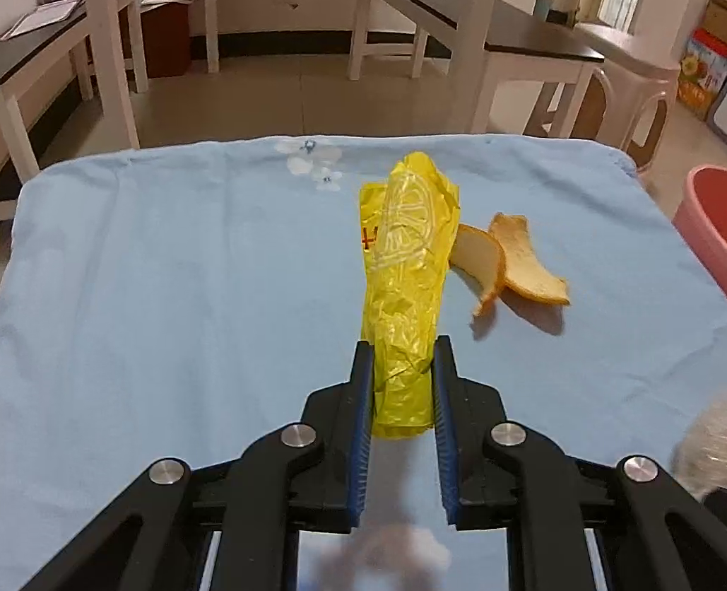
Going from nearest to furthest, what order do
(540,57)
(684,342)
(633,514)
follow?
(633,514), (684,342), (540,57)

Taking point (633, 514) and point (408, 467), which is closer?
point (633, 514)

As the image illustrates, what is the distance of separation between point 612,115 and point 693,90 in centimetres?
170.4

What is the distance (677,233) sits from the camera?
28.7cm

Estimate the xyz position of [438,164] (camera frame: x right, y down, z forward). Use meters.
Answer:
(0.057, -0.100, 0.319)

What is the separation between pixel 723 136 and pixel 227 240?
8.401 ft

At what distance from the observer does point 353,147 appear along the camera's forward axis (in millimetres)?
312

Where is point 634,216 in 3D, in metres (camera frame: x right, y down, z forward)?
(0.220, -0.059, 0.301)

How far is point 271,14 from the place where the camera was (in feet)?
4.83

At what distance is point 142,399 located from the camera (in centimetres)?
19.2

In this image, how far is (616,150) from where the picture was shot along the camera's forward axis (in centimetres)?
35.9

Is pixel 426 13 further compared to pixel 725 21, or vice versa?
pixel 725 21

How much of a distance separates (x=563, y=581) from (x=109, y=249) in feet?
0.92

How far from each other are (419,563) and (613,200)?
0.30 metres

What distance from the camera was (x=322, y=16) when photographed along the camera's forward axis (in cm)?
152.0

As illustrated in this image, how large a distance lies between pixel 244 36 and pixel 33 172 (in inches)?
45.99

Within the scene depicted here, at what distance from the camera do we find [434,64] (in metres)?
1.65

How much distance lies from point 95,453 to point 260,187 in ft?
0.65

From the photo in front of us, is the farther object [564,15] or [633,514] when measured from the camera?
[564,15]

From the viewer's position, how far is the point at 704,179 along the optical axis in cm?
32.5

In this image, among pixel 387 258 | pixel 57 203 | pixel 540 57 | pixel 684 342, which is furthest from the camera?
pixel 540 57

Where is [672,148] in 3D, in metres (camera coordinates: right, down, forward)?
(1.339, -0.603, 1.456)

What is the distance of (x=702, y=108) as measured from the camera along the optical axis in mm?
1724
